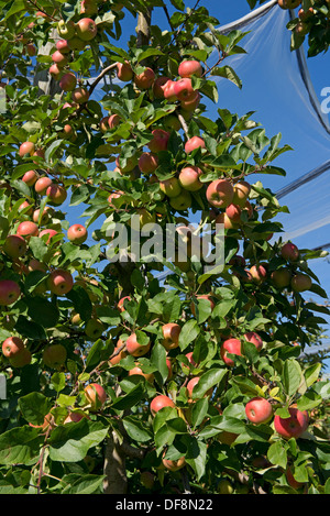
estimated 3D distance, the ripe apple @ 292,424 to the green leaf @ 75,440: 0.45 metres
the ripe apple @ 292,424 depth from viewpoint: 1.45 metres
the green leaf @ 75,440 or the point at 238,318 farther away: the point at 238,318
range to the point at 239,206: 1.83 metres
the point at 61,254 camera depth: 1.66 metres
